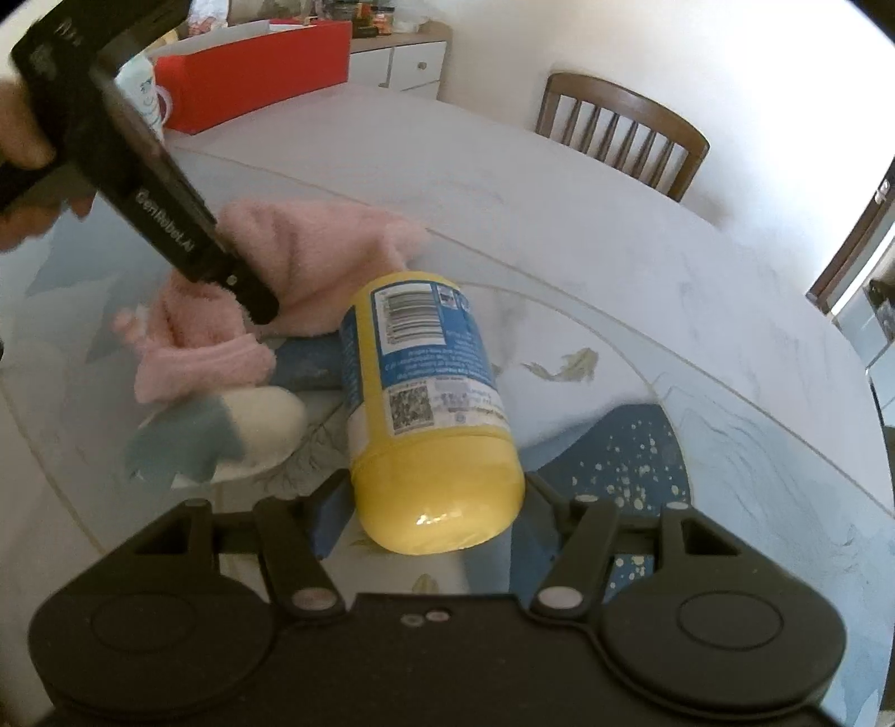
Operator: Distance of the red box from the lens in millimetres? A rough figure will do. Return JSON.
Robot: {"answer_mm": 358}
Operator: Find the depth of the yellow container. Give it in millimetres. A rough figure will do. Return JSON.
Robot: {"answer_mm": 115}
Operator: What's the actual width across the yellow container in millimetres? A rough figure will do. Return JSON.
Robot: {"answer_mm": 51}
Operator: Find the depth of the pink cloth at [315, 253]. Give it in millimetres. A rough figure will do. Return JSON.
Robot: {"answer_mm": 199}
